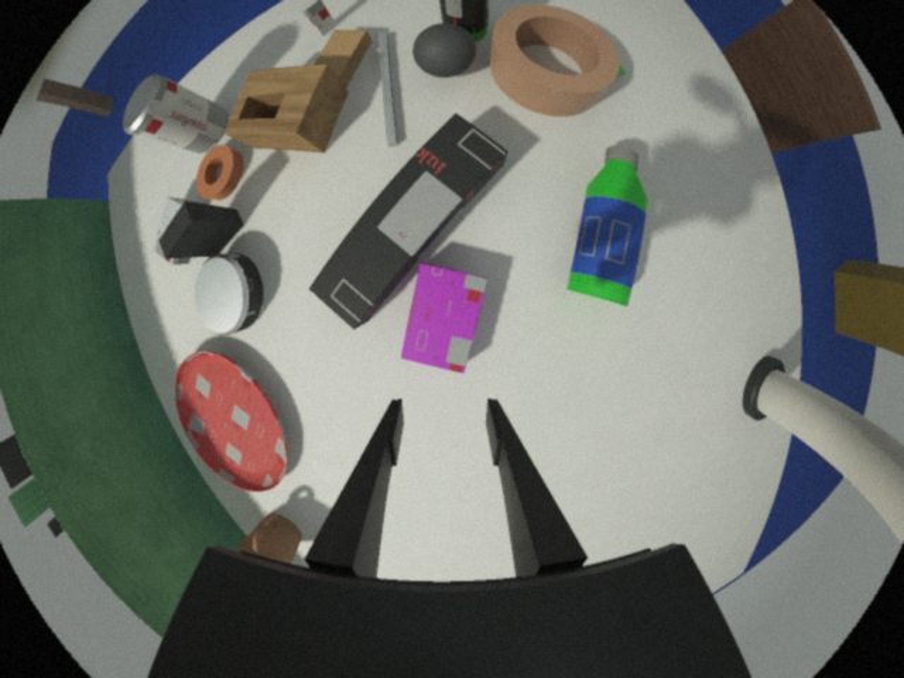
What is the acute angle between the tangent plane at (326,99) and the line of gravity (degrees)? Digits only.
0

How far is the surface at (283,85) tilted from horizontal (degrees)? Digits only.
1

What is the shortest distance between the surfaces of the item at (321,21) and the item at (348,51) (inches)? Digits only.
1.1

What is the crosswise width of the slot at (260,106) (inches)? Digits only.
1.0

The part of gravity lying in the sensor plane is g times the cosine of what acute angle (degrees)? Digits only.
76

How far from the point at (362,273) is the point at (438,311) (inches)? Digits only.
2.7

